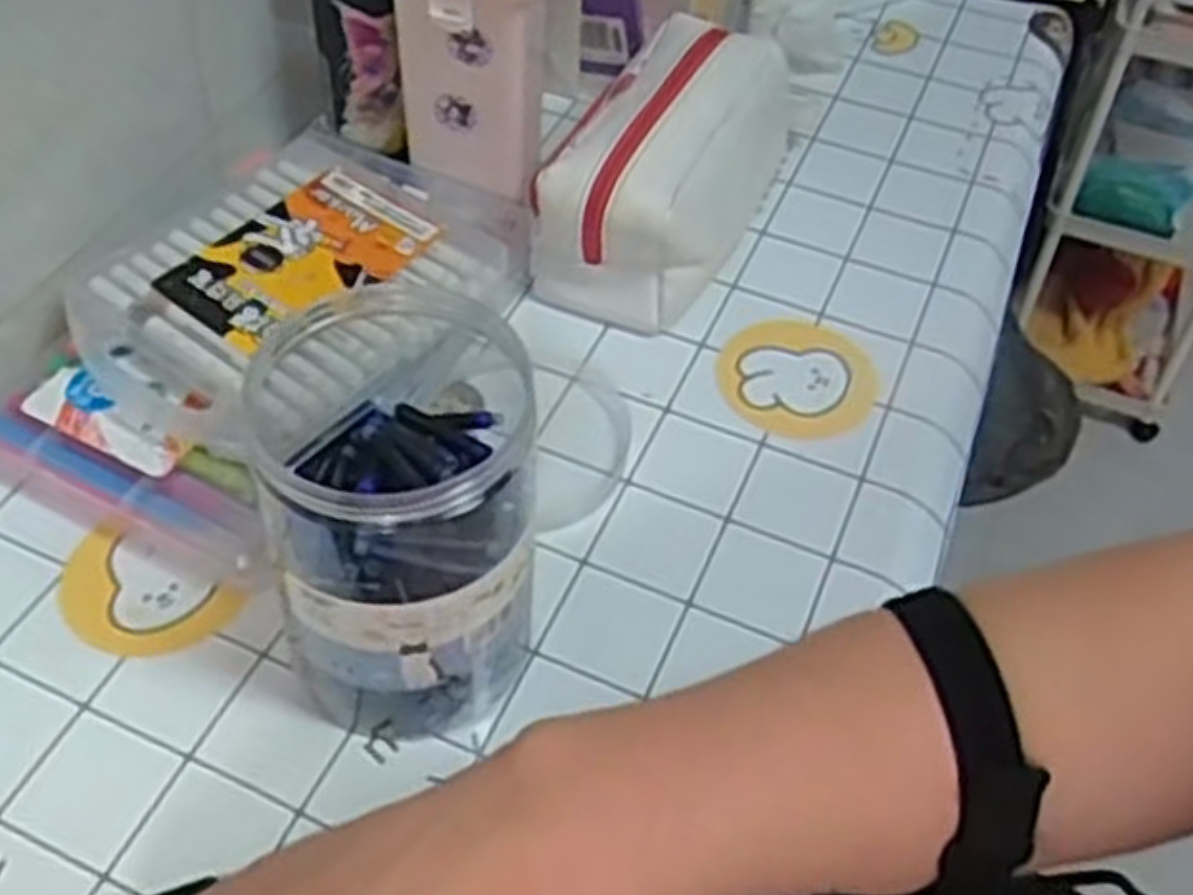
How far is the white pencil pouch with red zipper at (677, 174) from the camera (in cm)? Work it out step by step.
Edge pixels: (769, 39), (555, 306)
True size ≈ 18.6 cm
Apparent size = √((769 − 555)² + (306 − 39)²) = 342 px
Focal length ≈ 1280 px
Depth = focal length × true size / apparent size = 1280 × 18.6 / 342 = 69.6 cm
